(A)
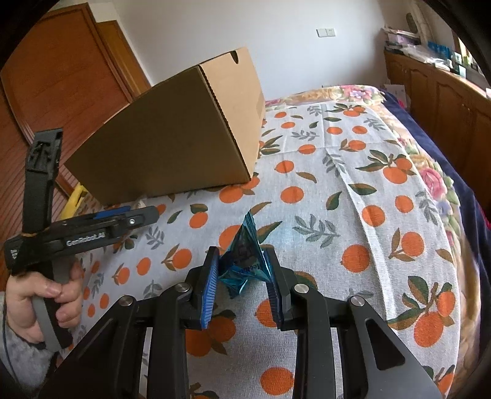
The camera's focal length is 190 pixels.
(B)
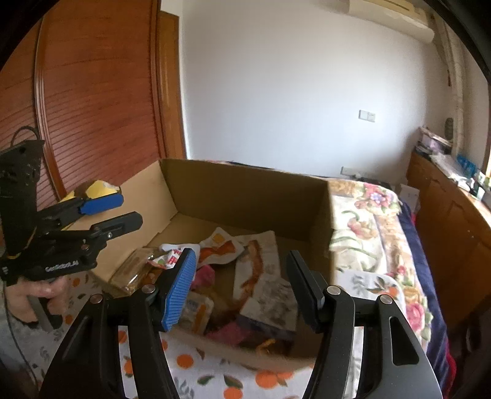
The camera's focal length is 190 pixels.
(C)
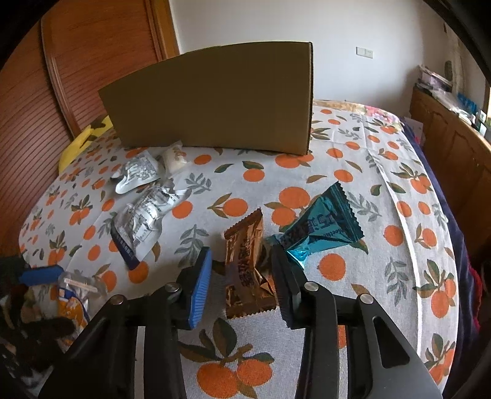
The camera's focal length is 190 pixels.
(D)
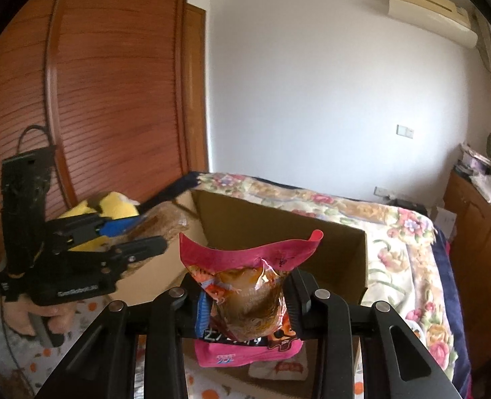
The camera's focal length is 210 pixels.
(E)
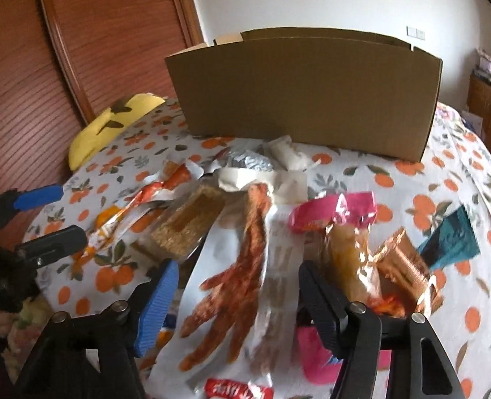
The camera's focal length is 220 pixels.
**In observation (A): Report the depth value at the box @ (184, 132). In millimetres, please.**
Roughly 154 millimeters from the viewpoint.

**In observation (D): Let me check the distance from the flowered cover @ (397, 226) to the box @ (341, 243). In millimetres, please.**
Estimated: 863 millimeters.

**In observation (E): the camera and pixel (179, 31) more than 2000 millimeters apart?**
No.

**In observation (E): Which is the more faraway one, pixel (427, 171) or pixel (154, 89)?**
pixel (154, 89)

